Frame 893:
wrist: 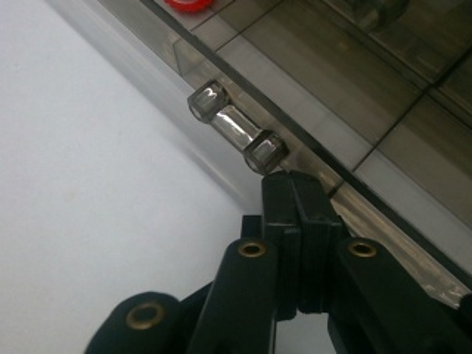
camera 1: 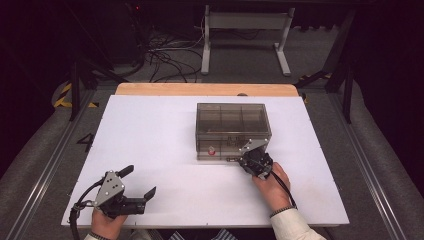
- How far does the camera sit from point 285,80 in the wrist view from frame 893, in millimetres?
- Roughly 129mm
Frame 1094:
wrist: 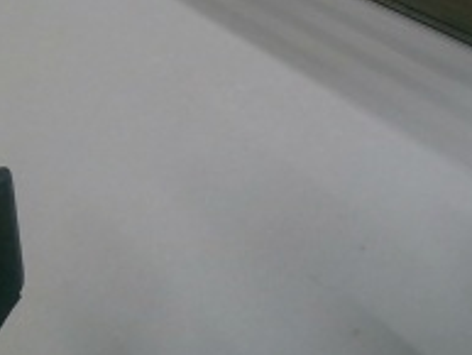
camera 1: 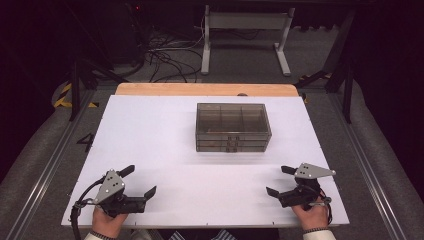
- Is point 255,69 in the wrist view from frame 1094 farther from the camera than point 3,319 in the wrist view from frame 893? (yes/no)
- Yes
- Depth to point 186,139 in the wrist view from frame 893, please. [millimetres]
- Roughly 120mm
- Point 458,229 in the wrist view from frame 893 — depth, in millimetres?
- Roughly 109mm
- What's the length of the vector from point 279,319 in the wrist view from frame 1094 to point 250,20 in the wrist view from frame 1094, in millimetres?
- Roughly 119mm
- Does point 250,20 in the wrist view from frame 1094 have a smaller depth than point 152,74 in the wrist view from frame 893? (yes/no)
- No
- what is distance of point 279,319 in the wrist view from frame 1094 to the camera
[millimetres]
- Roughly 128mm
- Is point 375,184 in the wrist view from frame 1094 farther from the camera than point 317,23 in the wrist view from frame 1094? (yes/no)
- No
